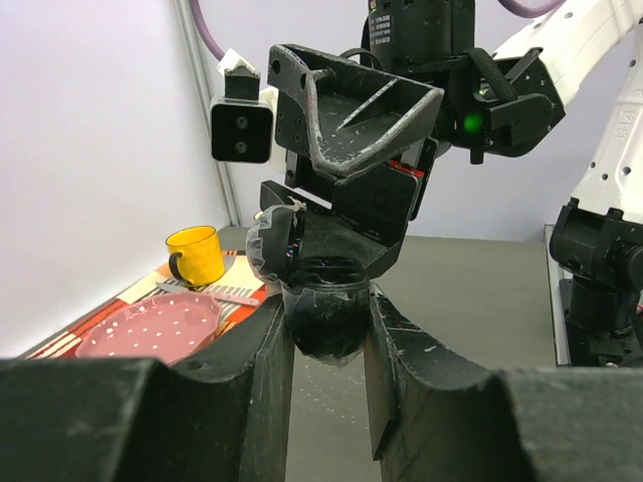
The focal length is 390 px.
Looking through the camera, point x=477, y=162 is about 29.8 cm away.
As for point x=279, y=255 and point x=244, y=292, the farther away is point x=244, y=292.
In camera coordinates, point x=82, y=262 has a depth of 69.0 cm.
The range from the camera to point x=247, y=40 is 82.6 cm.
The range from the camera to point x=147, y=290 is 69.9 cm.
